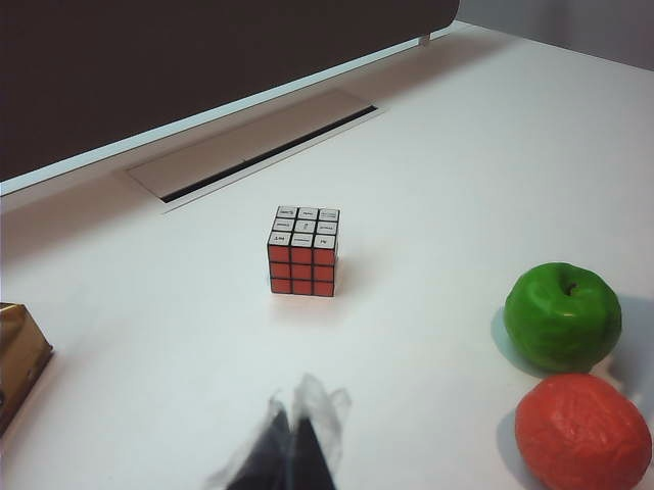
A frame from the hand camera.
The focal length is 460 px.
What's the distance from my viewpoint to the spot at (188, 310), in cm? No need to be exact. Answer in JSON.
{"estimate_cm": 40}
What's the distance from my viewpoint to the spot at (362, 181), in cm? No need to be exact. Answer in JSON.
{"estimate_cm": 56}
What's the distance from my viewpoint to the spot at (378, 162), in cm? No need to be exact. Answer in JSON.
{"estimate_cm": 60}
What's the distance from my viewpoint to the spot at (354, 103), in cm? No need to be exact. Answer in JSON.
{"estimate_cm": 73}
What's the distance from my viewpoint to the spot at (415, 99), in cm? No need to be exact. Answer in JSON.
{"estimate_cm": 75}
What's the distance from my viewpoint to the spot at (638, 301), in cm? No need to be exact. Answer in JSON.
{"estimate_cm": 42}
